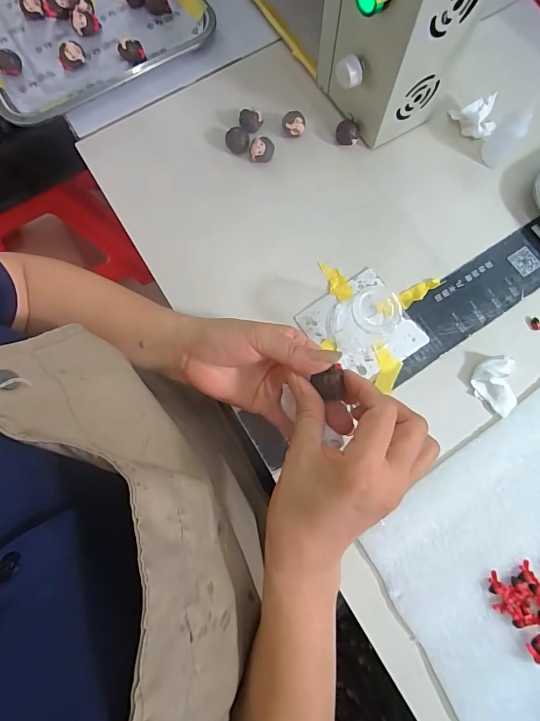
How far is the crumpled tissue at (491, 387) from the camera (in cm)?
34.7
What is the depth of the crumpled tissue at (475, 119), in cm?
42.2
